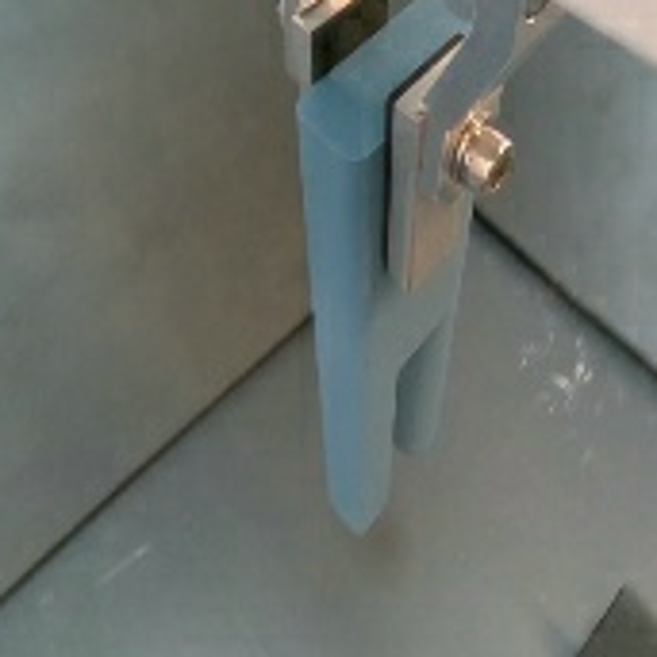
How far from the camera would you say the spot at (551, 589) is?
A. 24.3 inches
B. 11.9 inches
C. 8.3 inches
D. 17.0 inches
Answer: B
How much further away from here is the spot at (582, 167) than the spot at (340, 290)?
A. 8.7 inches
B. 4.6 inches
Answer: A
i need the depth for the spot at (436, 489)
A. 95.7 inches
B. 13.0 inches
C. 25.2 inches
D. 49.1 inches
Answer: B
What distance separates the spot at (366, 605) from the camera?
A. 44.1 inches
B. 85.2 inches
C. 22.8 inches
D. 11.8 inches
Answer: D
Less than 7.1 inches between the lens and the spot at (24, 535)?
A. Yes
B. No
Answer: B
